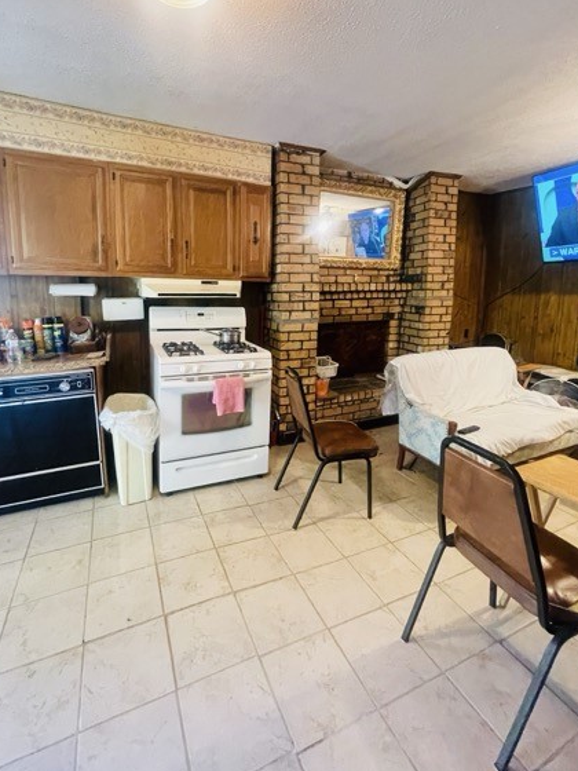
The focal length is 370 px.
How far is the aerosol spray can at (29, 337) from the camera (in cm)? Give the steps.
Endpoints: (27, 318), (30, 356)
Physical size ≈ 26.0 cm
Apparent size = √((30 − 27)² + (356 − 318)²) = 38 px
Depth = focal length × physical size / apparent size = 370 × 26.0 / 38 = 253.2 cm
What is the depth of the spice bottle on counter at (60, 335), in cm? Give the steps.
Endpoints: (59, 316), (61, 353)
Physical size ≈ 25.8 cm
Apparent size = √((61 − 59)² + (353 − 316)²) = 37 px
Depth = focal length × physical size / apparent size = 370 × 25.8 / 37 = 258.0 cm
